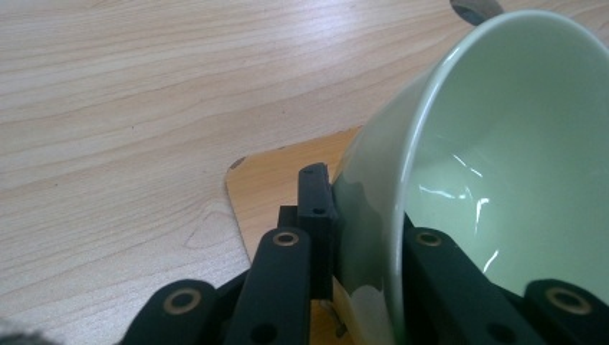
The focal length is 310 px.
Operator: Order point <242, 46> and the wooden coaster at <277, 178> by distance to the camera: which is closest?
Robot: I'd say the wooden coaster at <277, 178>.
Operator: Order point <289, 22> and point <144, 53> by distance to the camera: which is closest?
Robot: I'd say point <144, 53>.
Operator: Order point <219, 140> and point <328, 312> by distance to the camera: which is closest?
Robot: I'd say point <328, 312>.
